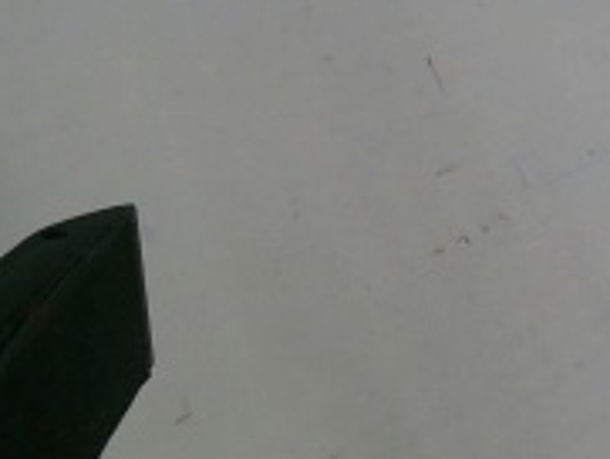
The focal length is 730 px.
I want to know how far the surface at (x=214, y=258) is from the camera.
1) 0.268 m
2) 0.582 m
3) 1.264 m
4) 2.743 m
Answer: 1
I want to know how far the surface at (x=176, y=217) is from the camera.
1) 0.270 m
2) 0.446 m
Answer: 1
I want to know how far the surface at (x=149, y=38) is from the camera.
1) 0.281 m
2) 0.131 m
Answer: 1
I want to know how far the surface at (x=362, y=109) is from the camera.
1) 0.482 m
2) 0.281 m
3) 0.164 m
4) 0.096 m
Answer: 2
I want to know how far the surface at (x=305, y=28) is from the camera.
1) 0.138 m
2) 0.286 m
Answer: 2
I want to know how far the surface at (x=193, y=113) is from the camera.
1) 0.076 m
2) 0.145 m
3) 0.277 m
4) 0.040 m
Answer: 3
